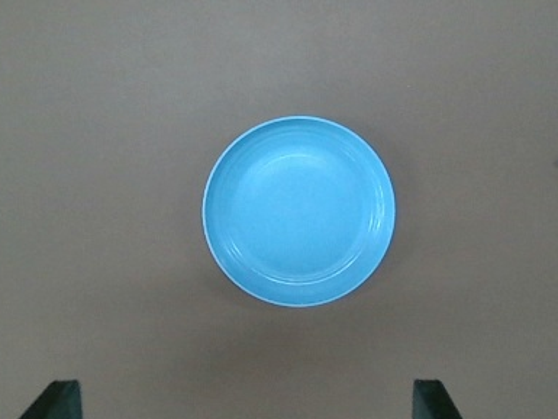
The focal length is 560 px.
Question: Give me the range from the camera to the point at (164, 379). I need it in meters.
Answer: 0.624 m

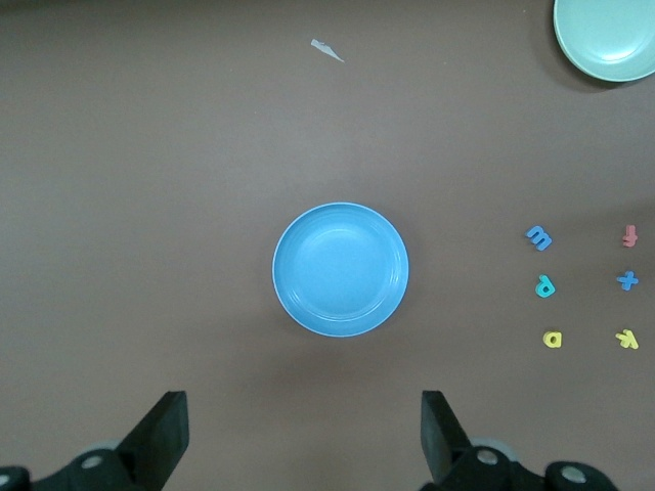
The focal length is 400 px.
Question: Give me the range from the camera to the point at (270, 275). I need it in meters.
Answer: 0.597 m

